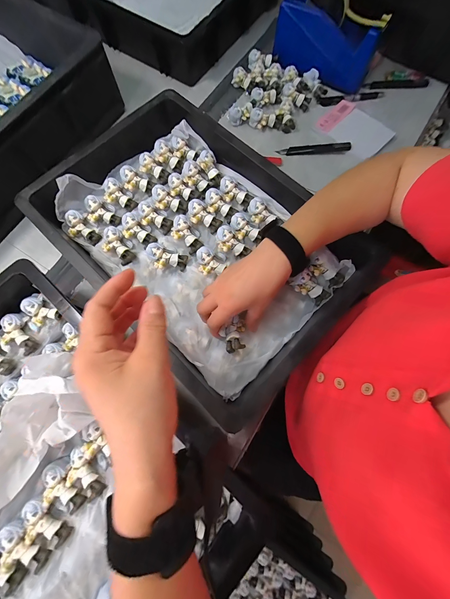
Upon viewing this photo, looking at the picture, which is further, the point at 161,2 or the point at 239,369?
the point at 161,2

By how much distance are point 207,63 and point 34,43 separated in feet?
1.18

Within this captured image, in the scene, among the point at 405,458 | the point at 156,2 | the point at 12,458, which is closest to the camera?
the point at 405,458

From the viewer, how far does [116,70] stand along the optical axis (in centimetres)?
55.4

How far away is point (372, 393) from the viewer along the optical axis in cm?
23.0

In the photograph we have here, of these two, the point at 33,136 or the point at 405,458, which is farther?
the point at 33,136

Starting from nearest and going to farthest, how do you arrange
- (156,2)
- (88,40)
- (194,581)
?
(194,581)
(88,40)
(156,2)

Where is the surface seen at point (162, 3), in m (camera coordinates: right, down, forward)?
(-0.141, -0.669, 0.556)

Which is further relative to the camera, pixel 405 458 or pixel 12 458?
pixel 12 458

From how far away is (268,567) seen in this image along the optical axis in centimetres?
65.6

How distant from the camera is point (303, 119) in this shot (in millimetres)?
483

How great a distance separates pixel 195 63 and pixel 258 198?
13.62 inches

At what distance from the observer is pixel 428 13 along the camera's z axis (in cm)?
37.1

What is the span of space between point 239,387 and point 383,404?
0.17 meters

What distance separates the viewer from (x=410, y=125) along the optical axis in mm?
512

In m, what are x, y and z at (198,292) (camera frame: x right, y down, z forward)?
(-0.042, -0.010, 0.385)

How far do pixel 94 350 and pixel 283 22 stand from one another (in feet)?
2.15

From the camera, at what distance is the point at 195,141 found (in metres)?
0.44

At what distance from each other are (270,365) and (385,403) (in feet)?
0.48

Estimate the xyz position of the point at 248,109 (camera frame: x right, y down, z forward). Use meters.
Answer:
(0.044, -0.373, 0.484)

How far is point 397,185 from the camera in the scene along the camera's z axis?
278 millimetres

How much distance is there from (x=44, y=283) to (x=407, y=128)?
28.91 inches

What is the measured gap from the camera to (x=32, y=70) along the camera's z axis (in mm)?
499
